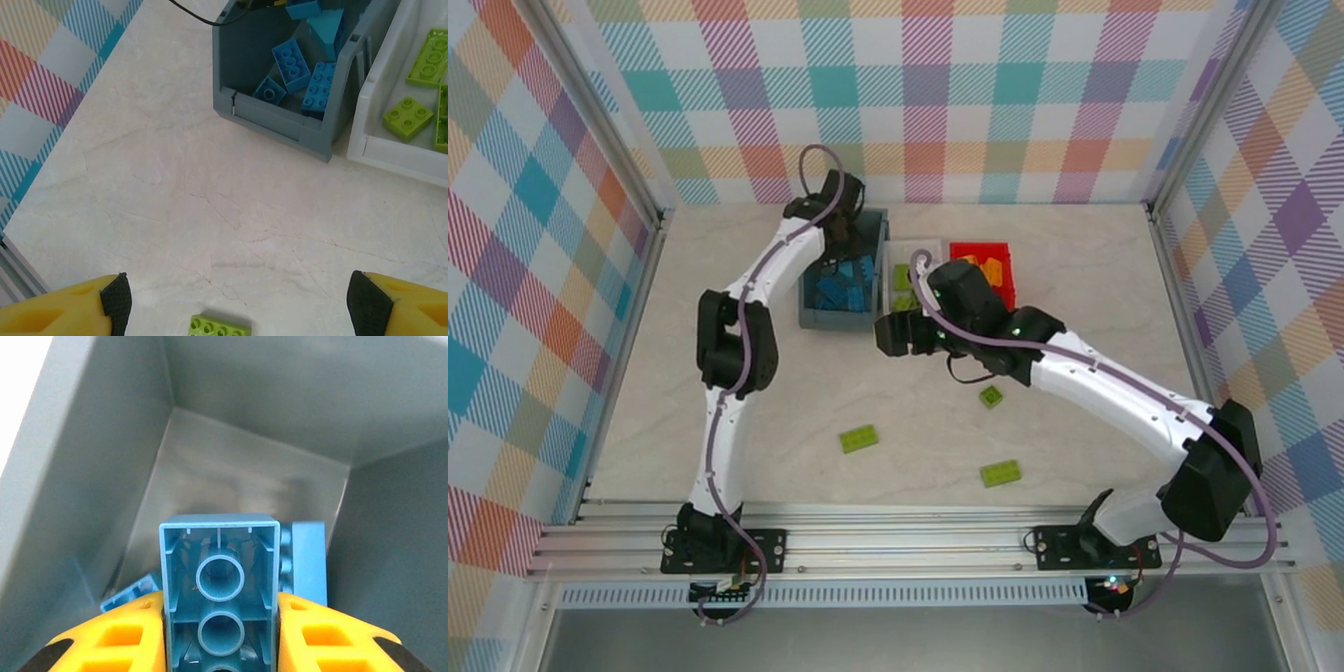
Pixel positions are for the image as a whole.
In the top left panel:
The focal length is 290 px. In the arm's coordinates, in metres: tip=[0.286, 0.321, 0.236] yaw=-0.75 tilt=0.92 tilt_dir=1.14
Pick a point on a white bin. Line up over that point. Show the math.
White bin: at (404, 165)
Where the gripper would land: (326, 296)
Error right in the picture ≈ 0.086 m
Error up in the picture ≈ 0.106 m
Picture right, in the arm's axes = (cos(yaw), sin(yaw)) = (cos(-0.75), sin(-0.75)) = (0.732, -0.682)
Picture up, in the arm's axes = (-sin(yaw), cos(yaw)) = (0.682, 0.732)
Move = error right × picture right + error up × picture up = 0.086 × (0.732, -0.682) + 0.106 × (0.682, 0.732) = (0.135, 0.019) m
New position = tip + move = (0.286, 0.321) + (0.135, 0.019) = (0.421, 0.340) m
Length of the move = √(0.135² + 0.019²) = 0.136 m
Lined up before the move (within 0.02 m)? 0.136 ≥ 0.02, so no
